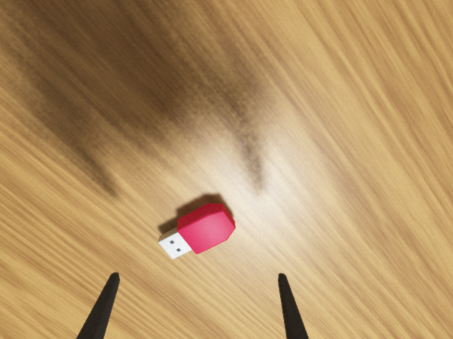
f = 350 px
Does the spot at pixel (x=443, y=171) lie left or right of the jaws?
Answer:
right
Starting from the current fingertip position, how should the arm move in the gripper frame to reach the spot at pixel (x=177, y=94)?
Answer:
left by 9mm, up by 61mm and forward by 36mm
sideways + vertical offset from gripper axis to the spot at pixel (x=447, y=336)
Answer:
right by 137mm and down by 79mm
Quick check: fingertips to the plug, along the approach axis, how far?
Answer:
23mm
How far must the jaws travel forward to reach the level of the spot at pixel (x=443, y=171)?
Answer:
37mm
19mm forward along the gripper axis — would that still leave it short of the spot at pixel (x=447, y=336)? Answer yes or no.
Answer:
yes
